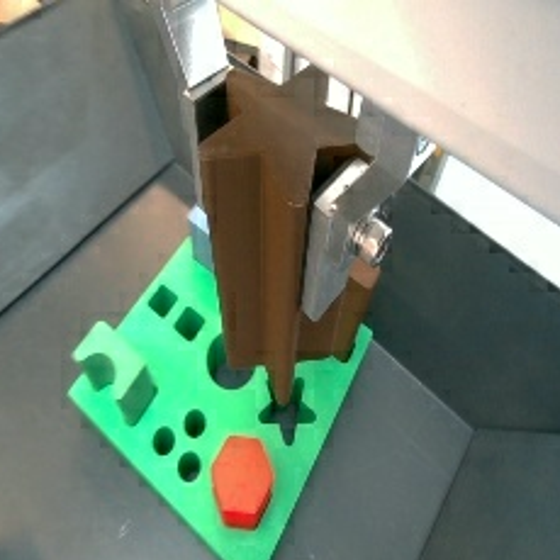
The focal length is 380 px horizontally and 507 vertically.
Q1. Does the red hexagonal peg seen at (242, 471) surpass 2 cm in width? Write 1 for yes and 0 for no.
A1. 1

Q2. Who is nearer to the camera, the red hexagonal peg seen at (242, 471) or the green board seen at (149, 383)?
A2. The red hexagonal peg.

